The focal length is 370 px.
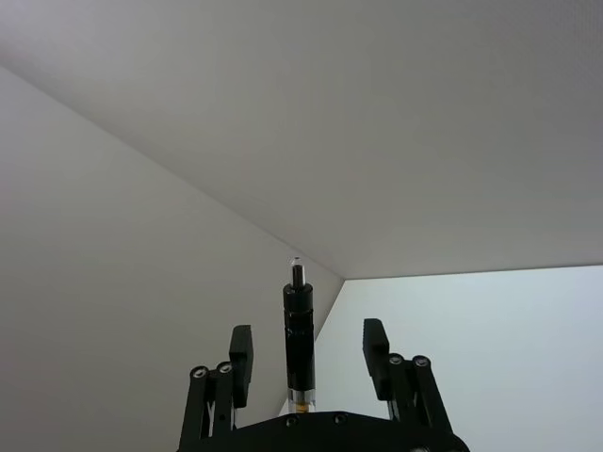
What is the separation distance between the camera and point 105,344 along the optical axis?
2.475 ft

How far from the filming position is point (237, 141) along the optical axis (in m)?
0.51

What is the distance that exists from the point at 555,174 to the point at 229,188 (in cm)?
55.7

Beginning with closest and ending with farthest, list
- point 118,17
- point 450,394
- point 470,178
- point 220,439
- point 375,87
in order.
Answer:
point 220,439
point 375,87
point 470,178
point 118,17
point 450,394

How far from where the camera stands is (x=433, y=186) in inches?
15.07

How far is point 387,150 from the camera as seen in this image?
0.36 meters

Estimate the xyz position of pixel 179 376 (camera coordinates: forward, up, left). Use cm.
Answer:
(78.9, -32.1, 25.5)

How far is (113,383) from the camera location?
0.75m

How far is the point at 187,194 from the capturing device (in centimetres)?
84.5

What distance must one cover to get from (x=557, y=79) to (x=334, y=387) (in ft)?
2.07

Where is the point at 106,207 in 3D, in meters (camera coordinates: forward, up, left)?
(0.791, 0.040, 0.411)

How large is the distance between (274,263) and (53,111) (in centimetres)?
58.2

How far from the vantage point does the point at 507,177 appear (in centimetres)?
31.7

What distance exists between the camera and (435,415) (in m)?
0.12

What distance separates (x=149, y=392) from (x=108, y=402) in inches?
3.03

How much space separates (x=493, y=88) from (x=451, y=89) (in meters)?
0.03

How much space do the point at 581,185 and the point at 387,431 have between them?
0.930 feet

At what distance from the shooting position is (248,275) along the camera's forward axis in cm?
86.2

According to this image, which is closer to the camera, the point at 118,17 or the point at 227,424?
the point at 227,424

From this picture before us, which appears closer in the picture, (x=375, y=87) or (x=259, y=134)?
(x=375, y=87)

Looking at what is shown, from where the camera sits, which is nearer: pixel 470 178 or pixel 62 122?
pixel 470 178

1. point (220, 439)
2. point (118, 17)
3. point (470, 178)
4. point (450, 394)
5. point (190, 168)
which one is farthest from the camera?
point (190, 168)

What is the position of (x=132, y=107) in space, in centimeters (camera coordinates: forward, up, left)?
(59.6, 19.2, 26.9)
